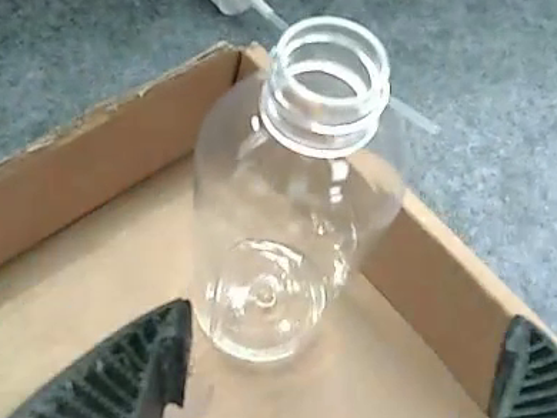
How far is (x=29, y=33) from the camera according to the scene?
0.771ft

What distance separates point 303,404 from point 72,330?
0.230ft

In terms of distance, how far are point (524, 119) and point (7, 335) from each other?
19.5 centimetres

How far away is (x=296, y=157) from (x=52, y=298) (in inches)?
4.25

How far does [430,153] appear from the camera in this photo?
23.4 cm

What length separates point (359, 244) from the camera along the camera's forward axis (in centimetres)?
13.1

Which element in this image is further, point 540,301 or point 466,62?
point 466,62

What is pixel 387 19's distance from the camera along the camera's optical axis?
0.26 metres

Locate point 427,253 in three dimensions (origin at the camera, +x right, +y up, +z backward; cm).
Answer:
(4.0, -1.2, -17.5)

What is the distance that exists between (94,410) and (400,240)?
0.11 meters

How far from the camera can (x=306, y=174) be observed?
0.12 m

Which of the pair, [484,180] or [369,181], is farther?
[484,180]

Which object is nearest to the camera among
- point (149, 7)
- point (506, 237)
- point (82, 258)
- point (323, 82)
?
point (323, 82)

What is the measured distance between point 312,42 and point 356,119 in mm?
14

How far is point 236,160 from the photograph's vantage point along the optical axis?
4.79 inches

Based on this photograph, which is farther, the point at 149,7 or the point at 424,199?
the point at 149,7

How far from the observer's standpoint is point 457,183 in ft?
0.75

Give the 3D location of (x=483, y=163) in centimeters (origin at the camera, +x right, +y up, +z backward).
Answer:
(7.3, 1.6, -23.5)

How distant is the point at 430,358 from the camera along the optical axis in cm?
19.6

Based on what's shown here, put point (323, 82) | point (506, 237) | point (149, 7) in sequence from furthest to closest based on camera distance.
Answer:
point (149, 7), point (506, 237), point (323, 82)

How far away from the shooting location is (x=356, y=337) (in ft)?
0.64

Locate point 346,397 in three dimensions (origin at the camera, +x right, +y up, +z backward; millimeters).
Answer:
(19, -54, -188)

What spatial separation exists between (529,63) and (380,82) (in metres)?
0.18
